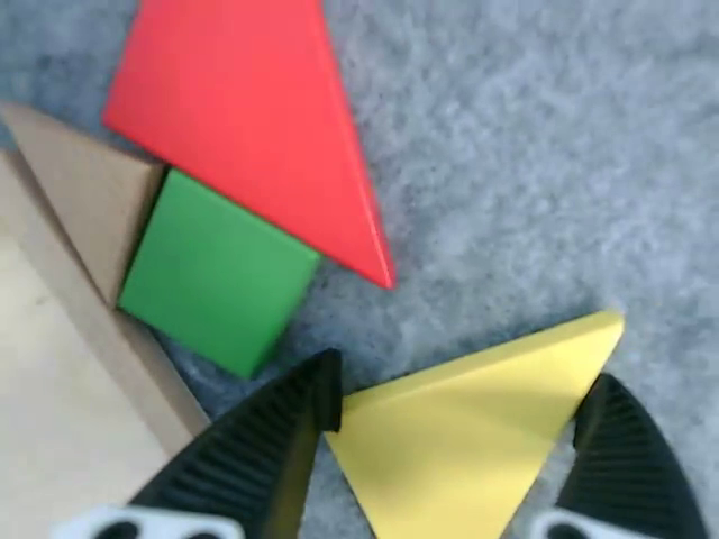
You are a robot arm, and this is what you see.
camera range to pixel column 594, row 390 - 10.3 centimetres
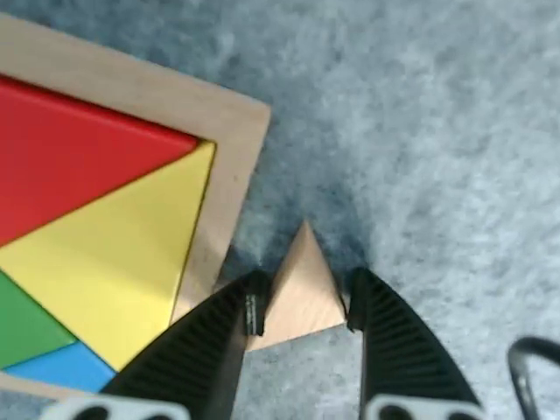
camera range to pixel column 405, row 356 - 8.7 centimetres
